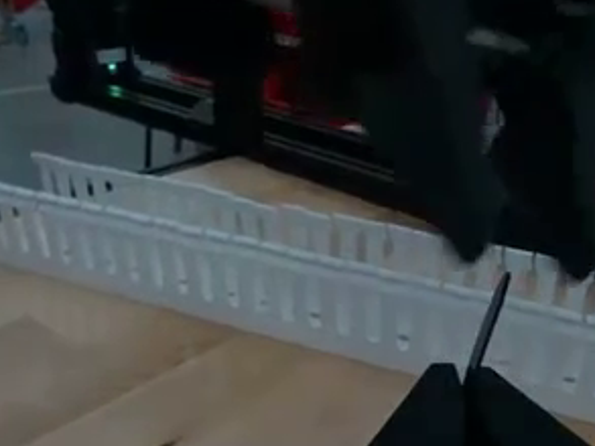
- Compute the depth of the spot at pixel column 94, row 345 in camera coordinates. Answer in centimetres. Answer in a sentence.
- Along the camera's viewing axis, the spot at pixel column 94, row 345 is 31.8 centimetres out.
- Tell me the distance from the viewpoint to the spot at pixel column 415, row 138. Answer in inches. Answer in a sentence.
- Measured from the camera, the spot at pixel column 415, row 138 is 6.4 inches away.
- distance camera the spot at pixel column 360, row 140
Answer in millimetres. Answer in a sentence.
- The camera sees the spot at pixel column 360, row 140 at a depth of 517 millimetres.
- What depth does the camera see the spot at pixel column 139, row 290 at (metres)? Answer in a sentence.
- The depth of the spot at pixel column 139, row 290 is 0.350 metres.
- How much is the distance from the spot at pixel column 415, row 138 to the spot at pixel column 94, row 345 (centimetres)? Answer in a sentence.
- In the real scene, the spot at pixel column 415, row 138 and the spot at pixel column 94, row 345 are separated by 21.1 centimetres, point to point.
